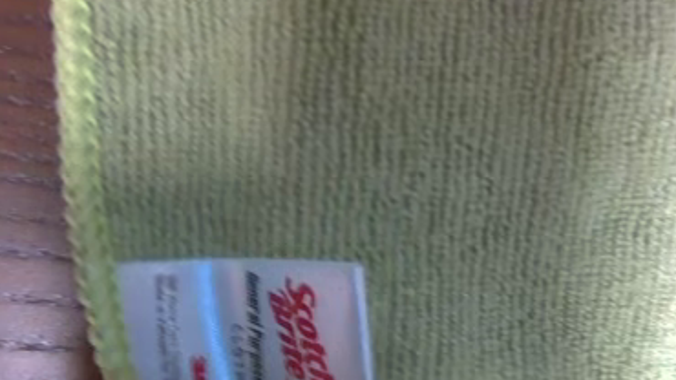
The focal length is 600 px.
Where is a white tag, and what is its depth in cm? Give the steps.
Pixel: (249, 326)
Endpoints: (128, 334), (368, 334)
Size in pixels = 368 - 128 = 240 px
Actual size ~ 3.7 cm
Distance from the camera = focal length * actual size / size in pixels = 600 * 3.7 / 240 = 9.2 cm
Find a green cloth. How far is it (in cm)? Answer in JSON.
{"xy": [561, 126], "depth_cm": 9.1}
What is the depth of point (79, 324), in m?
0.091
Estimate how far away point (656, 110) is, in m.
0.092
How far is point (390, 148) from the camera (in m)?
0.088
